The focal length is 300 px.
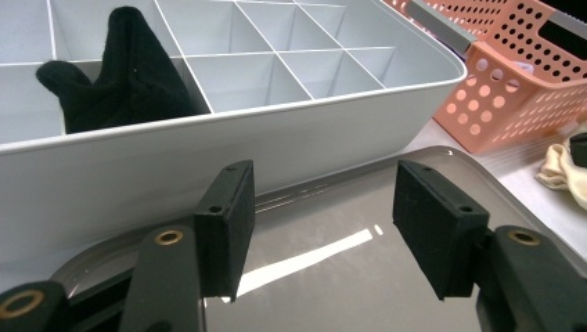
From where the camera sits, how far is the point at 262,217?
18.2cm

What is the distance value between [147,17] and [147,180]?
154 millimetres

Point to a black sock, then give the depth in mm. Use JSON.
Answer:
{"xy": [116, 76], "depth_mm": 125}

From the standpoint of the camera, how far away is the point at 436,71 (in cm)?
23.4

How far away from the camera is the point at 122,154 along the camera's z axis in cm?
11.0

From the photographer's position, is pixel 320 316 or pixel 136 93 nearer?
pixel 136 93

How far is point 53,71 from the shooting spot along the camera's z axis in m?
0.115

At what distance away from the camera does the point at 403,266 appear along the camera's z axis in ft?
0.600

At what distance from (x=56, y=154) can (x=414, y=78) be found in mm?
248

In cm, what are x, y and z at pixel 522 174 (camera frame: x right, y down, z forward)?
(21.3, 0.8, 27.8)

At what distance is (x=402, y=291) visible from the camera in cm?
17.2

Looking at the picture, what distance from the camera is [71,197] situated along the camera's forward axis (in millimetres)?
115

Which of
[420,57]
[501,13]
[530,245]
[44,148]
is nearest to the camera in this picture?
[530,245]

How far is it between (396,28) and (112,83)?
0.229 meters

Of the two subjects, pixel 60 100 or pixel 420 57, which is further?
pixel 420 57

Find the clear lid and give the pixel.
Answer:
(332,270)

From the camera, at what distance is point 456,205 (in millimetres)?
72

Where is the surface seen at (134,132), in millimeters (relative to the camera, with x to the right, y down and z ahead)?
(-55, -12, 104)

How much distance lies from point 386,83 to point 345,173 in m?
0.112
